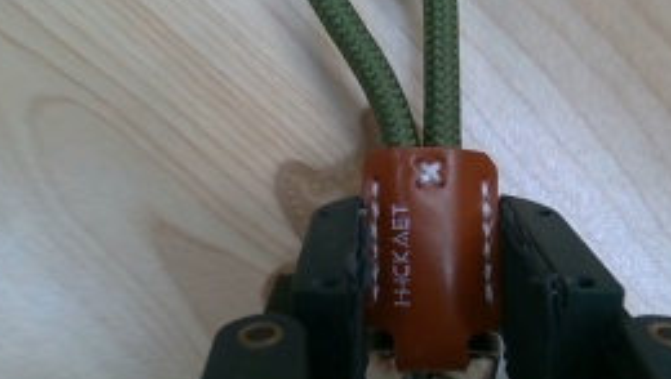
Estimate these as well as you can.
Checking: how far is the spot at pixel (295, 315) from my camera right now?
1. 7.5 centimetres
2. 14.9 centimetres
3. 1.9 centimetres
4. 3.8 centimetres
1
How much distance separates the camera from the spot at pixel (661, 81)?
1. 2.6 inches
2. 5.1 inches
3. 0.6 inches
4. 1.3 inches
2
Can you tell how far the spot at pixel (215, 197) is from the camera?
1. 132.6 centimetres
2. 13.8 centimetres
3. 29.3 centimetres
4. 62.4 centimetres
2
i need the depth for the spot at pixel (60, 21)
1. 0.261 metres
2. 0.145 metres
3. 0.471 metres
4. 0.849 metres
2
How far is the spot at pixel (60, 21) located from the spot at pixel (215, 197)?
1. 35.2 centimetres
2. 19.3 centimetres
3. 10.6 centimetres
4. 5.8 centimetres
4
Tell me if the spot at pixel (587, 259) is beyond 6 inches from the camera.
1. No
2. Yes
1
